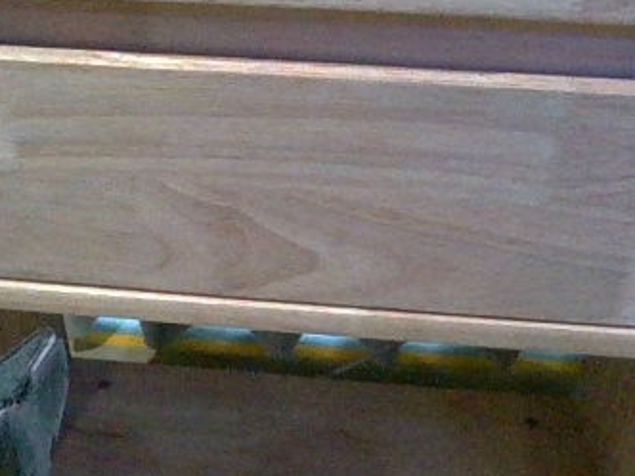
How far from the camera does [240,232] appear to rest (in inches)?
14.83

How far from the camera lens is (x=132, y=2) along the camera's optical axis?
1.042ft

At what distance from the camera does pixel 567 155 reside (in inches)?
13.36

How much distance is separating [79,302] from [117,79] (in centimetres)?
13.4

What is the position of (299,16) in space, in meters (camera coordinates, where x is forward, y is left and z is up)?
(0.316, 0.008, 0.093)

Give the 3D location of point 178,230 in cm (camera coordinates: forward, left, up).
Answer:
(37.9, 6.9, 0.4)

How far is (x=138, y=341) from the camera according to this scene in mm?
868

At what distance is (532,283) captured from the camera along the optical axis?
38.3 cm

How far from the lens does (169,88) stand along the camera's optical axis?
0.332m

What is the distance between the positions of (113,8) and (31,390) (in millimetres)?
265

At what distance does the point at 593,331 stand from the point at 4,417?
359 millimetres

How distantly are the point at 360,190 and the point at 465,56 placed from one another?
77 millimetres

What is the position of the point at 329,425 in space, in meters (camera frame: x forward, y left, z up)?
(0.777, -0.012, -0.188)

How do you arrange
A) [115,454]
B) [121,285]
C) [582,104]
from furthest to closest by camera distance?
[115,454]
[121,285]
[582,104]

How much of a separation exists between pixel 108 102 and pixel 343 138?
0.350 feet

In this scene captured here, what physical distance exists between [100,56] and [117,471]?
1.642 feet

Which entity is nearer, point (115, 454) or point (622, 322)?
point (622, 322)

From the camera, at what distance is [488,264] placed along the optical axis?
1.240ft

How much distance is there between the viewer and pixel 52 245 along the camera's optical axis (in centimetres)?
39.0

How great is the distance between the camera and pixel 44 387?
9.4cm

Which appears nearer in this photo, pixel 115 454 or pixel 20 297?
pixel 20 297

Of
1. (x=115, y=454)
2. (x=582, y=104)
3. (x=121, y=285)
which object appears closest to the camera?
(x=582, y=104)
